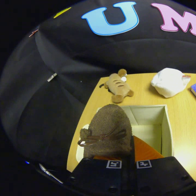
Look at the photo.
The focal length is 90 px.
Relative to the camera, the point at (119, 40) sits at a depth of 43.3 centimeters.
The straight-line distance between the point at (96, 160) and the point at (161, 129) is 29.3 centimeters.
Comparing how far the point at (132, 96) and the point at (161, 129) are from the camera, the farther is the point at (132, 96).
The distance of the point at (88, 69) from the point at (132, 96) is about 49.7 centimeters.
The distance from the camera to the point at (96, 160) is 6.8 centimeters.
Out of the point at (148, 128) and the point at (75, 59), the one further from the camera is the point at (75, 59).
